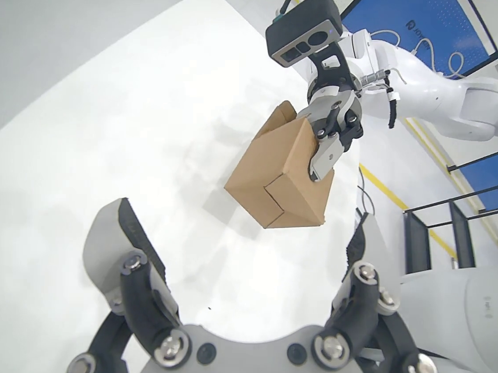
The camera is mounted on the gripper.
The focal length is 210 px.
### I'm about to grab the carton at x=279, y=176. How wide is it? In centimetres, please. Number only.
11.5

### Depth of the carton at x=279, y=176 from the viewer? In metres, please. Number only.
0.178

